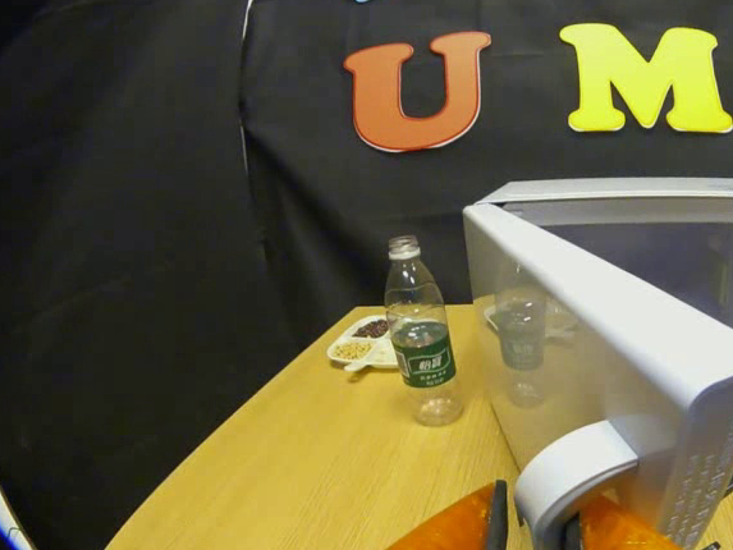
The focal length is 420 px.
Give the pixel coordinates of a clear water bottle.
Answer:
(424, 333)

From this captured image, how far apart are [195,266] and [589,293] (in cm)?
81.8

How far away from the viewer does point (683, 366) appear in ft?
0.23

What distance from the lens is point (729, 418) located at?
64 millimetres

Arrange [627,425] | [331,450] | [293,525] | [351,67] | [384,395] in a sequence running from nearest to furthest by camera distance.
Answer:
[627,425] < [293,525] < [331,450] < [384,395] < [351,67]

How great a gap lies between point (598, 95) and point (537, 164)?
199mm

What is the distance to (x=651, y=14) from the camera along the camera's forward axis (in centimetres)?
52.3

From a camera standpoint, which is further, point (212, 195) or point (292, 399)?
point (212, 195)

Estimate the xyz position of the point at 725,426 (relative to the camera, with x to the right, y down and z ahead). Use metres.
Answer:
(0.085, 0.044, 0.065)

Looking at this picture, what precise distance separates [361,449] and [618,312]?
35.9cm

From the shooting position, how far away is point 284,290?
949 millimetres

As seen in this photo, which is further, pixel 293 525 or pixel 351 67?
pixel 351 67

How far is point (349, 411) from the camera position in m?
0.47

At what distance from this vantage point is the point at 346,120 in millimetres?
809

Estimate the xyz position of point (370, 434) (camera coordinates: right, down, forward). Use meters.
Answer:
(-0.007, 0.192, 0.420)

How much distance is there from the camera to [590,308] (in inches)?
4.45

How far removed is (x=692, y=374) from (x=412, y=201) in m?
0.75

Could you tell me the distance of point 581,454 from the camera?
0.10 metres
